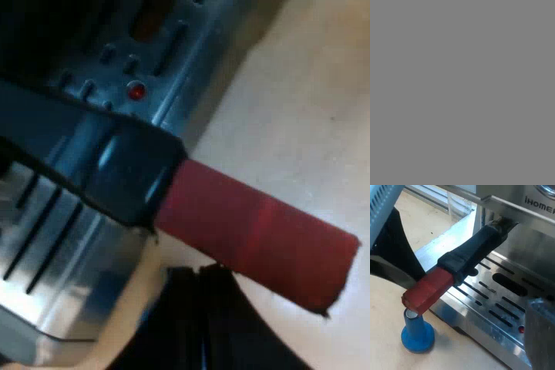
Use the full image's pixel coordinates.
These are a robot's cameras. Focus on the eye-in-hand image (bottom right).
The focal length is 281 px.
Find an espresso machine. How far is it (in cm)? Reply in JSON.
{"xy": [532, 199], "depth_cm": 22.4}
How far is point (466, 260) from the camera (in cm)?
25.7
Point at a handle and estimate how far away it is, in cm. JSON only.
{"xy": [468, 257], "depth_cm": 26.0}
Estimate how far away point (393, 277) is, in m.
0.252
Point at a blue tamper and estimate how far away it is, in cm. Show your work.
Pixel: (417, 335)
Endpoints: (403, 329), (434, 333)
Span in pixels = sqrt((434 - 403)^2 + (333 - 329)^2) = 31 px
Real span: about 4.7 cm
Distance from the camera = focal length * real span / span in pixels = 281 * 4.7 / 31 = 42.6 cm
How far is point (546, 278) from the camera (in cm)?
41.2
